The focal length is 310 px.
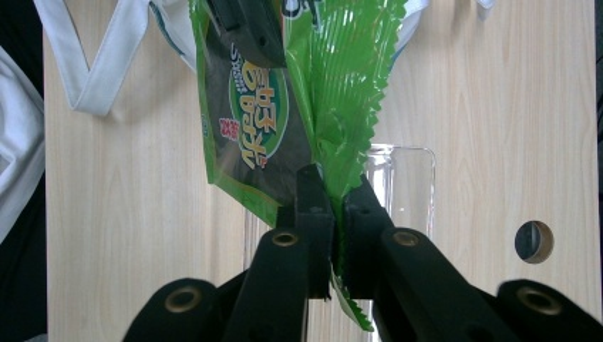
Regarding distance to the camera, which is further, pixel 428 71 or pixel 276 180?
pixel 428 71

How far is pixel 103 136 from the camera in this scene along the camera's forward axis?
30.3 centimetres

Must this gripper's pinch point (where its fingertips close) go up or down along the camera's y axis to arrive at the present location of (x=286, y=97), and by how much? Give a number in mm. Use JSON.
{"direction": "up", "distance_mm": 29}

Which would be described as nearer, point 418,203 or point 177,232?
point 177,232

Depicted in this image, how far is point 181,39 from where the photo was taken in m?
0.235

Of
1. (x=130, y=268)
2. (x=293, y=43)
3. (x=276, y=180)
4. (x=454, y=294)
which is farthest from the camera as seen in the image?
(x=130, y=268)

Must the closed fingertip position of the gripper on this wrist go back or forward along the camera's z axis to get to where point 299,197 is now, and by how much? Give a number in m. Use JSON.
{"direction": "back", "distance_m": 0.029}

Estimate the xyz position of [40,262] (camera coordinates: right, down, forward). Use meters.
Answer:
(-0.284, 0.100, 0.334)

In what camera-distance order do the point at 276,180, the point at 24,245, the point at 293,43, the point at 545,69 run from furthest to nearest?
the point at 545,69
the point at 24,245
the point at 276,180
the point at 293,43

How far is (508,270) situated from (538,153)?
13.9 centimetres

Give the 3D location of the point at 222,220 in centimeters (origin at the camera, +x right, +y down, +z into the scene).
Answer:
(-7.9, 5.0, 31.4)

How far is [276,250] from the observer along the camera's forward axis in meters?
0.066

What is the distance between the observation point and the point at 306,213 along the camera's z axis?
0.250ft

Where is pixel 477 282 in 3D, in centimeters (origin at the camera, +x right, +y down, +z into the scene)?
(19.8, 12.6, 34.5)

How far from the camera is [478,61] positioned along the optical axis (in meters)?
0.347

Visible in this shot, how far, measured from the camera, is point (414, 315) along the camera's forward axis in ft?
0.173

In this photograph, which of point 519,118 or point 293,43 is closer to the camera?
point 293,43

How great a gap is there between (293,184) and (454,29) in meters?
0.341

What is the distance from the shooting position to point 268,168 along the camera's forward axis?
0.119m

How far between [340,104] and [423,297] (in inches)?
1.86

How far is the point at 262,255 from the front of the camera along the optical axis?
0.065m

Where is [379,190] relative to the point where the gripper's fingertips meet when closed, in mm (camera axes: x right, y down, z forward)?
(75, 14, 220)

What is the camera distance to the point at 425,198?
338 mm

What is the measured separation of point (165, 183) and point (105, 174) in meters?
0.058

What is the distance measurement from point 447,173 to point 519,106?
0.119m

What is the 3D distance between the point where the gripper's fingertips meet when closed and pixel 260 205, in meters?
0.032

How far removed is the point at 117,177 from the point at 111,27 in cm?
13.9
